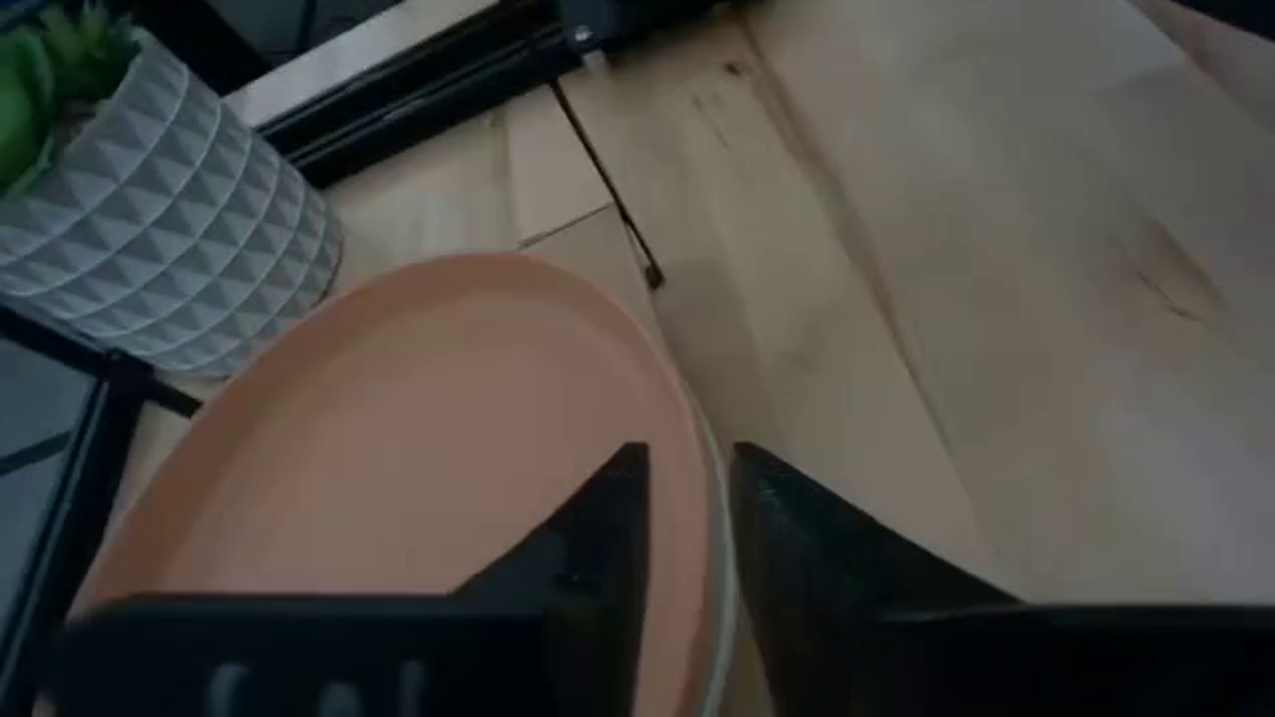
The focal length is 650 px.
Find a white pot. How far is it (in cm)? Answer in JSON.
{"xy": [170, 238], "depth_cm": 30.4}
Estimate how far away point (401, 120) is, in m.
0.42
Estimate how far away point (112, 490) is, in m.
0.35
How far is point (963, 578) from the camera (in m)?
0.06
